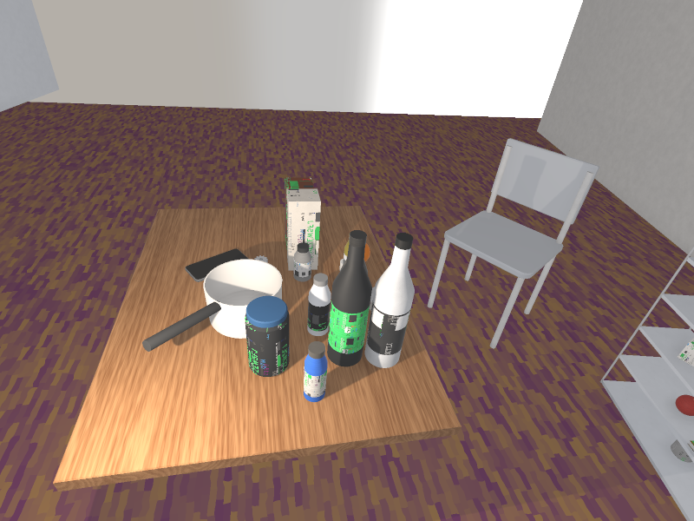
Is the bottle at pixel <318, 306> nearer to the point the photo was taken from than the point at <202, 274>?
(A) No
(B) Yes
(B) Yes
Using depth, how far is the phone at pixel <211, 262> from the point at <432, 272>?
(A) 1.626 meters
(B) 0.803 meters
(A) 1.626 meters
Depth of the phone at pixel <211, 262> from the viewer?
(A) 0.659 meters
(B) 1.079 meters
(B) 1.079 meters
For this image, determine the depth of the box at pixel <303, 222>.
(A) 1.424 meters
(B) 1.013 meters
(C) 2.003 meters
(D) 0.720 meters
(B) 1.013 meters
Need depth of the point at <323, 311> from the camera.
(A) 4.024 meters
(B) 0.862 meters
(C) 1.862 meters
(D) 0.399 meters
(B) 0.862 meters
